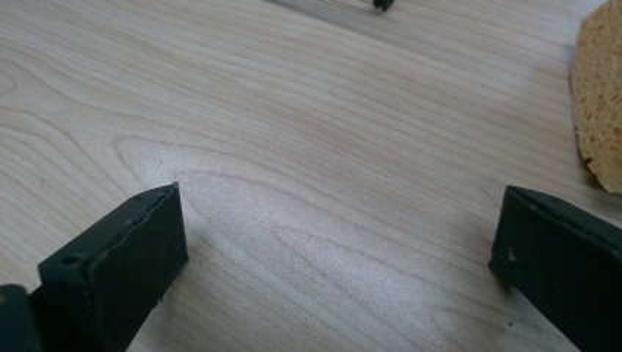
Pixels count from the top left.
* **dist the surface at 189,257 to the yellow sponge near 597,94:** 14.5 cm.
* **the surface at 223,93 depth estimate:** 12.4 cm.
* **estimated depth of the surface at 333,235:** 9.8 cm.
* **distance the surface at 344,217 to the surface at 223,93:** 6.8 cm.
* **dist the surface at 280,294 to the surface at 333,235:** 2.3 cm.
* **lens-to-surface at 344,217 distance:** 10.1 cm.
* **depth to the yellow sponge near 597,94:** 10.8 cm.
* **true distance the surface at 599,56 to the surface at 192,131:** 14.7 cm.
